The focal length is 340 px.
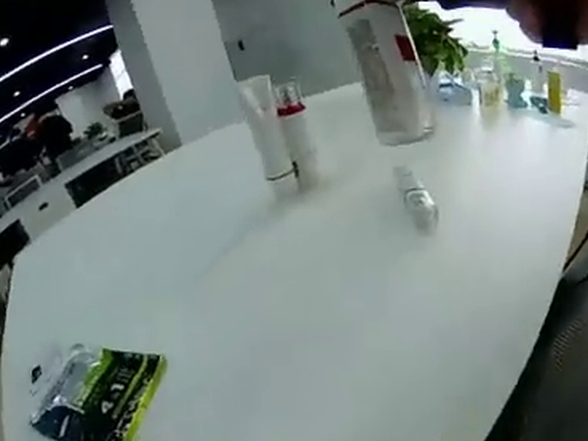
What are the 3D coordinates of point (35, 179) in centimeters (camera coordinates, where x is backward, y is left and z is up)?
(-251.4, 240.8, 56.0)

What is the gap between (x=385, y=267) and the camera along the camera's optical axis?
0.306 meters

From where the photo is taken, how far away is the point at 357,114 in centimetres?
91.3

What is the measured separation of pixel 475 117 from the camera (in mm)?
733

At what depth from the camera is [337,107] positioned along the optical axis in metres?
1.058

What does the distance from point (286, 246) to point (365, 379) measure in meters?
0.197

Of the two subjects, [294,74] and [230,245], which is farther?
[294,74]

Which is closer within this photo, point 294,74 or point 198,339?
point 198,339

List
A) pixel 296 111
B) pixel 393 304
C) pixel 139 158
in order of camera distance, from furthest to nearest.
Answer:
pixel 139 158
pixel 296 111
pixel 393 304

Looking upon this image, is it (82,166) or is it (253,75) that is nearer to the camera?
(82,166)

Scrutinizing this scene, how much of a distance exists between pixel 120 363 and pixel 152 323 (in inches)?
2.24

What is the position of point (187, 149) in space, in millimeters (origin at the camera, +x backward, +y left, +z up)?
(-1078, 349, 250)

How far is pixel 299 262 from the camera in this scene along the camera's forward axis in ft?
1.136

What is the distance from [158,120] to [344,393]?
3017 millimetres

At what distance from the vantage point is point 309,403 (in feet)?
0.655

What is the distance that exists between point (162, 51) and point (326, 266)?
275.8 centimetres

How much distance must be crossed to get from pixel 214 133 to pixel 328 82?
2147 mm

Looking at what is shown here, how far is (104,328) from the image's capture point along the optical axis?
33.6 centimetres

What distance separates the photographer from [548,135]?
57.6 centimetres

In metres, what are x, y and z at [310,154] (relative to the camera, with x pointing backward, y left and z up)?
(-0.499, -0.024, 0.100)

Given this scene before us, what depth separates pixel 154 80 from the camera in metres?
2.473

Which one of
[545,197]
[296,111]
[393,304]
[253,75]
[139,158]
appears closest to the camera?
[393,304]

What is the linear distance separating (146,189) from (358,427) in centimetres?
78.2
